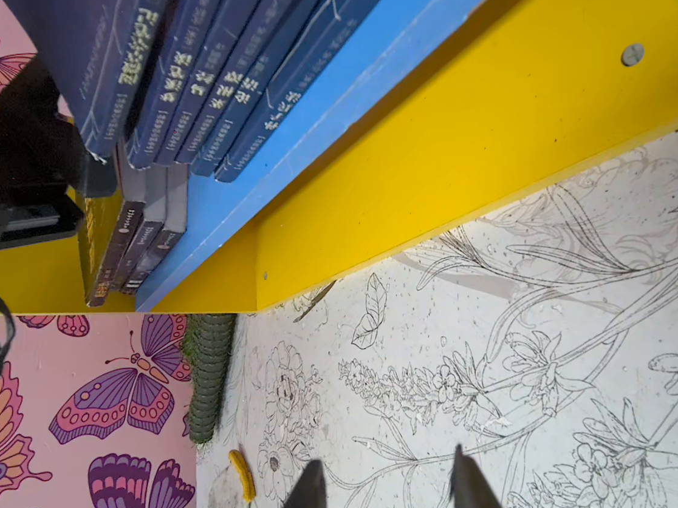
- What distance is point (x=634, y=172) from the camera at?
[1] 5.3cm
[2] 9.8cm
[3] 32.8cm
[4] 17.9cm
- 4
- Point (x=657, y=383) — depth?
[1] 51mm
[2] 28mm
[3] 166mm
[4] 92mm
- 3
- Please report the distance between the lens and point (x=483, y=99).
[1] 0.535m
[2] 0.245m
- 2
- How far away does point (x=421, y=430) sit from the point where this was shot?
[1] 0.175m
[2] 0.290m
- 2
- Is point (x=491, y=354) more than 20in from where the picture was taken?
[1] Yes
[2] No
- 2
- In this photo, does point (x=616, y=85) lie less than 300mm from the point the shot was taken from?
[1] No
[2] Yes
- 2
